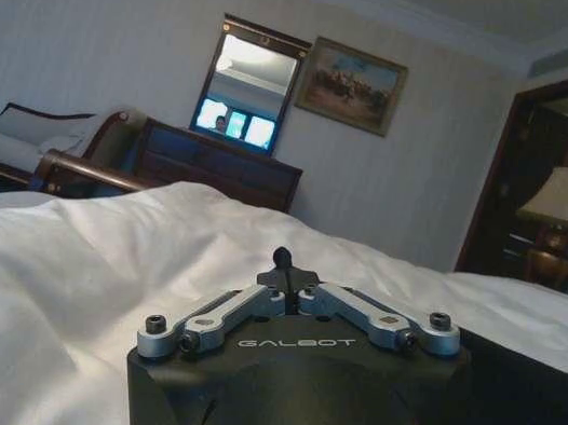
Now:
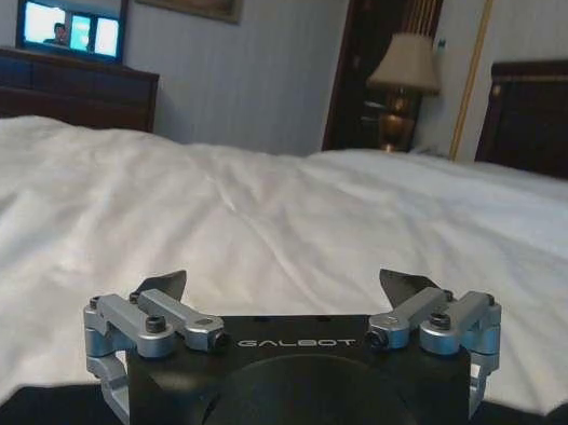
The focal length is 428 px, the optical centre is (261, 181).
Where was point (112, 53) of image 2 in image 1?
[265, 146]
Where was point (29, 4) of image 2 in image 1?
[206, 99]
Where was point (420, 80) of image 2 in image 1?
out of view
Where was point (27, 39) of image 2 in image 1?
[197, 125]
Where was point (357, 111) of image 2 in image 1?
[500, 242]
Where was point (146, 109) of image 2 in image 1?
[284, 199]
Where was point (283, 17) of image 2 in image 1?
[430, 136]
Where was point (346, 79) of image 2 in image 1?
[490, 206]
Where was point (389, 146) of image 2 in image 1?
[538, 285]
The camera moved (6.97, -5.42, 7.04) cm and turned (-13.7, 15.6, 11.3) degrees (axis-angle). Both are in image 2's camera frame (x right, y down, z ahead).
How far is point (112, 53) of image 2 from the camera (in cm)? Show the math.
Same point in image 1: (265, 146)
Lens distortion: small
With the camera's turn undone = (265, 146) rotated by (13.7, -15.6, -11.3) degrees = (125, 47)
Disparity in x = 125 - 112 = 13 px
Pixels from centre = 125 - 261 = -136 px
Depth = (focal length * move right - pixels from centre * move ahead) / disparity = (428 * 6.97 - (-136) * 7.04) / 13 = (2983.16 - (-957.44)) / 13 = 3940.6 / 13 = 303.1 cm
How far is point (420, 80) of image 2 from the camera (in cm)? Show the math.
Same point in image 1: out of view, so can't triangulate
Estimated depth: about 239.1 cm
